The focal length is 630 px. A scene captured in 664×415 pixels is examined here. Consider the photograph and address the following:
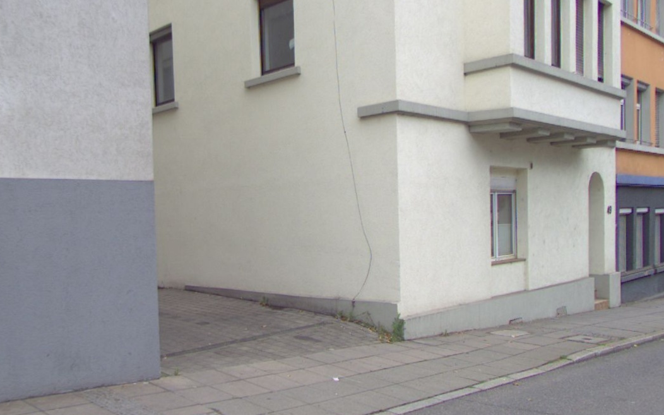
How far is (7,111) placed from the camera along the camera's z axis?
5.40m

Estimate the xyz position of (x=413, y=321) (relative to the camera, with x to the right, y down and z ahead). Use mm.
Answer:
(1272, 1783, 10441)

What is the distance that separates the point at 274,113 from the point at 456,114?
330 centimetres

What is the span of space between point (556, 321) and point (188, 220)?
7950 mm

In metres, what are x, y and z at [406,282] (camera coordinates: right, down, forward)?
(1.16, 1.19, 10.54)

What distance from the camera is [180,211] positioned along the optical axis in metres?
14.2

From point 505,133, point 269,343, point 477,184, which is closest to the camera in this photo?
point 269,343

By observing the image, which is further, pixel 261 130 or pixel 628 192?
pixel 628 192

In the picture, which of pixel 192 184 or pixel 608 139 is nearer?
pixel 192 184

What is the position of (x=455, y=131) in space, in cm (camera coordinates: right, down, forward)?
(211, -129, 1183)

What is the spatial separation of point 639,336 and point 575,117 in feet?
13.7

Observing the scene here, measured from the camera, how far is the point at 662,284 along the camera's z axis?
2147 cm

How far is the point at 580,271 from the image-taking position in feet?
53.0

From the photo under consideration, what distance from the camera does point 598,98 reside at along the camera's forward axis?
48.3ft

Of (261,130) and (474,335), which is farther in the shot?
(261,130)

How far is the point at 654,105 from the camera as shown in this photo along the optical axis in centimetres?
2107

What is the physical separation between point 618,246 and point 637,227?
2207 millimetres

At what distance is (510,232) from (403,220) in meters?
4.72

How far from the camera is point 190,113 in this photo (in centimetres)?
1390

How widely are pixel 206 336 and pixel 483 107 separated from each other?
6.41m

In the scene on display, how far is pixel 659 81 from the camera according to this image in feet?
70.3

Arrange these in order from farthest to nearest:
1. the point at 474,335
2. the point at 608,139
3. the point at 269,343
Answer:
1. the point at 608,139
2. the point at 474,335
3. the point at 269,343

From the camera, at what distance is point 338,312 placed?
11119 mm
